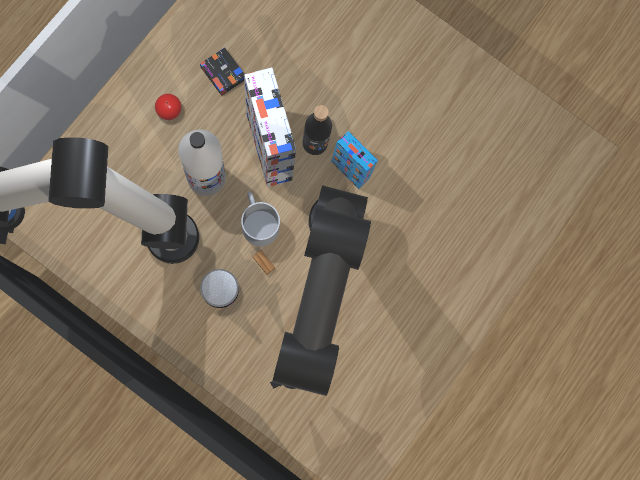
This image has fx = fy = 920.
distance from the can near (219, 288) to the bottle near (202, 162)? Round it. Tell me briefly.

0.3m

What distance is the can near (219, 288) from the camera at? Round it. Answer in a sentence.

The depth is 2.0m.

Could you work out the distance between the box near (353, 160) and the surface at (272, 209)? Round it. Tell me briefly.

Around 0.2m, point to point.

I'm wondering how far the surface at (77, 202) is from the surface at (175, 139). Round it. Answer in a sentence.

They're about 0.7m apart.

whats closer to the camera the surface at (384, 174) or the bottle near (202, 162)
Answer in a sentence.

The bottle near (202, 162) is nearer the lens.

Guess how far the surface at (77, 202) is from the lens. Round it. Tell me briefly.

1.5m or so.

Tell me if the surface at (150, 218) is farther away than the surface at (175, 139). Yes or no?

no

